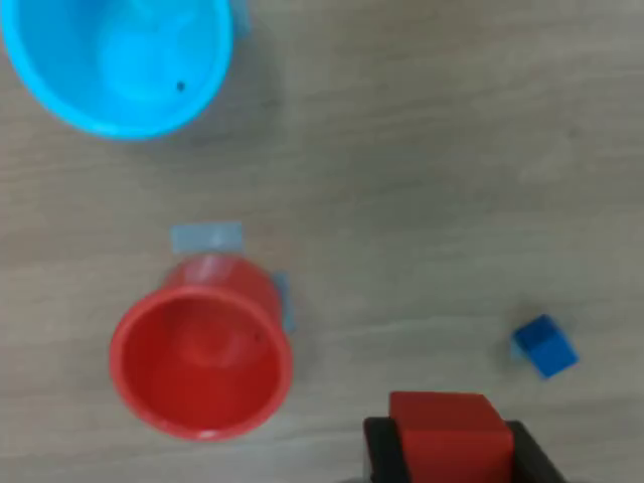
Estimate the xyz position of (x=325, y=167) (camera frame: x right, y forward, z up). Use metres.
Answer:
(0.003, 0.364, 0.045)

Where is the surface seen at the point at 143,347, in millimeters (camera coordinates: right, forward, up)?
(-101, 351, -59)

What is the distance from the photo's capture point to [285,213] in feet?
1.226

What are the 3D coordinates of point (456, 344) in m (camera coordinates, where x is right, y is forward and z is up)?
(0.089, 0.406, -0.067)

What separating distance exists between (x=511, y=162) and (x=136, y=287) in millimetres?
242

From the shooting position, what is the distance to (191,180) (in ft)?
1.201

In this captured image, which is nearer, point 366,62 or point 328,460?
point 366,62

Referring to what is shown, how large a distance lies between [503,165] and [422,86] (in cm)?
6.8

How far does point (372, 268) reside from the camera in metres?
0.386

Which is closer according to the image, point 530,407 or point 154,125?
point 154,125

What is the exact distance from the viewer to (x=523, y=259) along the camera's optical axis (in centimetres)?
38.5

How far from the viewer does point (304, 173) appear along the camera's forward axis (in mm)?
365

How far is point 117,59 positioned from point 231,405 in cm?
20.2

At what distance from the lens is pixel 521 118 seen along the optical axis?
0.356 meters

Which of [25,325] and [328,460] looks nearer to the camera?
[25,325]

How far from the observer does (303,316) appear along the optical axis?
0.397 meters

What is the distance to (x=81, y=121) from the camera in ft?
0.920

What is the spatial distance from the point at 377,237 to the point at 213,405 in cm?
13.9

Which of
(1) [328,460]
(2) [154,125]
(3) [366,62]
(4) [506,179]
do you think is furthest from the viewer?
(1) [328,460]

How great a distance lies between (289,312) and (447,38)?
0.189m

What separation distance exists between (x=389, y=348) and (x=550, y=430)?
0.130m

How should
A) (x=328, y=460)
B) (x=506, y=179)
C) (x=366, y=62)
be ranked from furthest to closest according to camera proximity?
(x=328, y=460) → (x=506, y=179) → (x=366, y=62)

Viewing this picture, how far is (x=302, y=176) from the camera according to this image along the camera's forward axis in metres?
0.366
